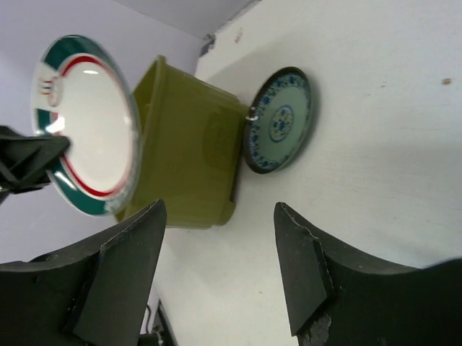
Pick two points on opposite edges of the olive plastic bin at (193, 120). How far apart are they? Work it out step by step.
Physical span ~ 22.8 cm
Opposite edges: (173, 225), (194, 77)
Apparent span = sqrt((194 - 173)**2 + (225 - 77)**2) = 149 px
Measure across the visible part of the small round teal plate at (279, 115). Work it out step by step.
Physical span ~ 14.7 cm
Opposite edges: (264, 173), (293, 67)
Apparent span = sqrt((293 - 264)**2 + (173 - 67)**2) = 110 px
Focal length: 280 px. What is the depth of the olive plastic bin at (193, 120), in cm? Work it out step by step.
Distance = focal length * physical span / apparent span = 280 * 22.8 / 149 = 42.8 cm
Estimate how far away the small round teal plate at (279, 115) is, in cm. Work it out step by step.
Distance = focal length * physical span / apparent span = 280 * 14.7 / 110 = 37.4 cm
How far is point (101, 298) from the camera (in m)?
0.077
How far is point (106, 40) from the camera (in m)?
0.763
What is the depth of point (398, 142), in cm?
23.8
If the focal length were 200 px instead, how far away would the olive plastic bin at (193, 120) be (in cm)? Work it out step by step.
Distance = focal length * physical span / apparent span = 200 * 22.8 / 149 = 30.6 cm
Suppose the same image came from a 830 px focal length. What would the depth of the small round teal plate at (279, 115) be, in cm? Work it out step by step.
Distance = focal length * physical span / apparent span = 830 * 14.7 / 110 = 110.9 cm
